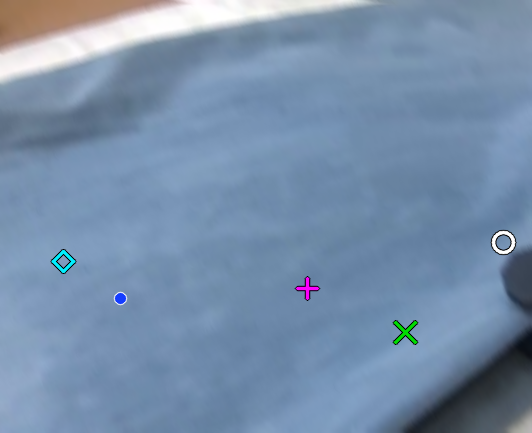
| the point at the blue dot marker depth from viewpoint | 19 cm |
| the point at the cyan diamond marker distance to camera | 20 cm |
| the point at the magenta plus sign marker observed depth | 20 cm |
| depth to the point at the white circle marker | 22 cm |
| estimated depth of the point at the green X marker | 19 cm |
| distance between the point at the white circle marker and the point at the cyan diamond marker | 19 cm |
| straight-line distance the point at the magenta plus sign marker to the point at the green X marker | 4 cm |
